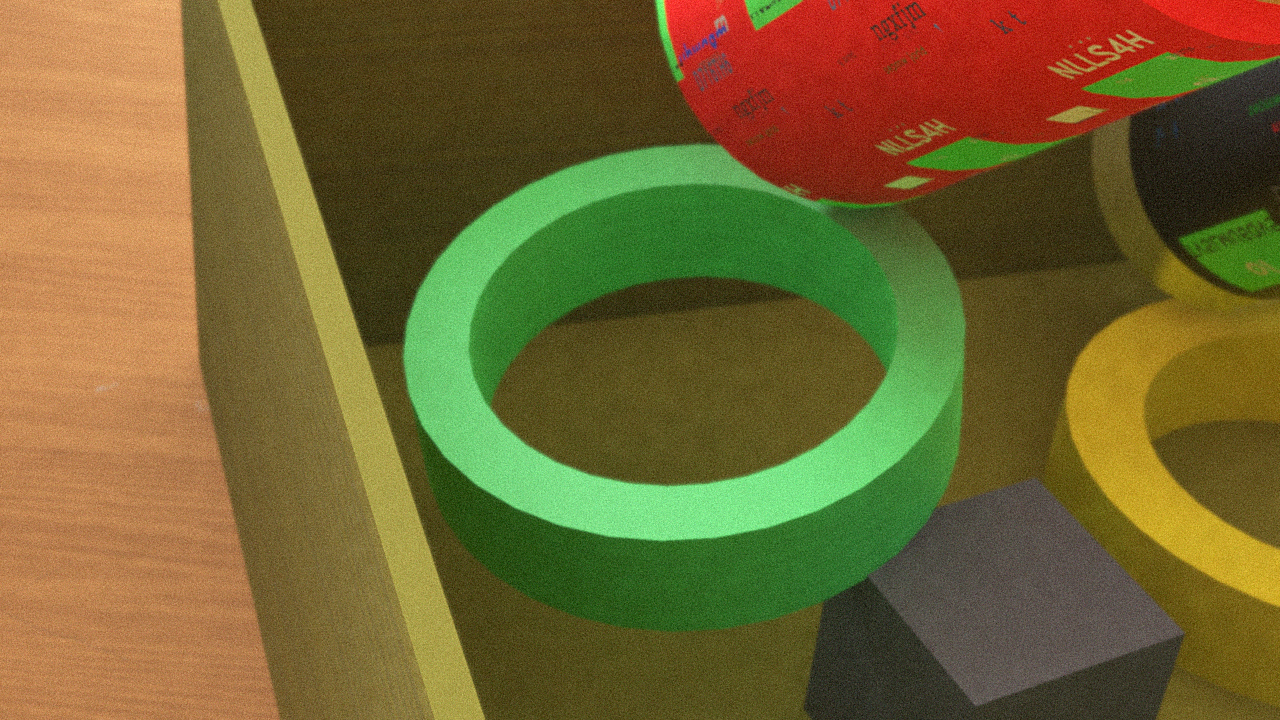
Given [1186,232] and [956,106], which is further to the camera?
[1186,232]

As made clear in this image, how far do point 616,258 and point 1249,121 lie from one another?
0.409 ft

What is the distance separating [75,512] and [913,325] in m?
0.174

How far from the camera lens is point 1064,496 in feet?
1.417

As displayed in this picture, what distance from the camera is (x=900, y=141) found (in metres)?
0.342

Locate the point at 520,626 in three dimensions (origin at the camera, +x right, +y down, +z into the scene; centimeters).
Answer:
(-2.3, 5.1, 40.5)

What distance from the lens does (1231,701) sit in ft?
1.329

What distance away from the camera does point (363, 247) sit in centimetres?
45.3

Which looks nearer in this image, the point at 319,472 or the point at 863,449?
the point at 319,472

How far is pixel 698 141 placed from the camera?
1.518 feet

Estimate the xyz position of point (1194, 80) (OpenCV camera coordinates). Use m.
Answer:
(0.077, -0.039, 0.295)

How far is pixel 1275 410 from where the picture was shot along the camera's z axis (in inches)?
18.70

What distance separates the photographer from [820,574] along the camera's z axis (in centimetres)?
35.3

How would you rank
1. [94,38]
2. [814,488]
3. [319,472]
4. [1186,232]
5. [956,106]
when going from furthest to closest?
[94,38] → [1186,232] → [814,488] → [956,106] → [319,472]

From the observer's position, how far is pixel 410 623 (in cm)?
23.9

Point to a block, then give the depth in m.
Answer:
[994,624], 0.354 m

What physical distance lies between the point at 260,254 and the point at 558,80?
12.5 centimetres

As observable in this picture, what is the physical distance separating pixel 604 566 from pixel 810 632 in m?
0.077
